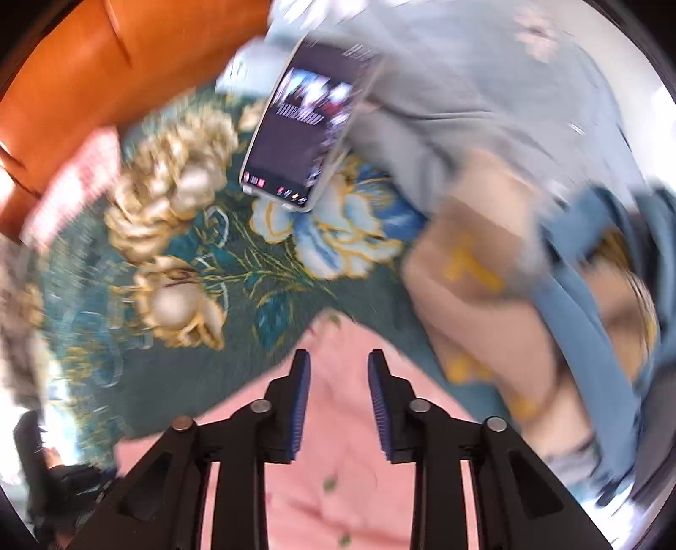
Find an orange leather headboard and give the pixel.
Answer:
(84, 63)

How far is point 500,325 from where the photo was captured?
208 millimetres

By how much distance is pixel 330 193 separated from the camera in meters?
0.336

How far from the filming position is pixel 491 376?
222 millimetres

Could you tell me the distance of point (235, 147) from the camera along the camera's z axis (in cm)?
36.0

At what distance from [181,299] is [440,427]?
32.9cm

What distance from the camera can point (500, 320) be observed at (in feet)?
0.679

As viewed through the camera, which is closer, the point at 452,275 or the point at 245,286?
the point at 452,275

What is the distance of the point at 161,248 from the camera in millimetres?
312

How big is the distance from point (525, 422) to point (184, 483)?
0.304 m

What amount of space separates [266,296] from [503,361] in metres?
0.269

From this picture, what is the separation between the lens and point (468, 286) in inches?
8.69

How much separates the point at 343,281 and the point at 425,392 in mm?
156

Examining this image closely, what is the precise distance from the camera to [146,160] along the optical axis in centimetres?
35.0

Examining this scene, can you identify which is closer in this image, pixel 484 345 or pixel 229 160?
pixel 484 345

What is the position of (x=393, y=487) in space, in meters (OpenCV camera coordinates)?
(0.058, 0.203, 0.210)

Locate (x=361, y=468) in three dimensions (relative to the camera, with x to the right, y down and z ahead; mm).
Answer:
(24, 178, 218)

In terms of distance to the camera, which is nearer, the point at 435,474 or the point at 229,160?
the point at 435,474
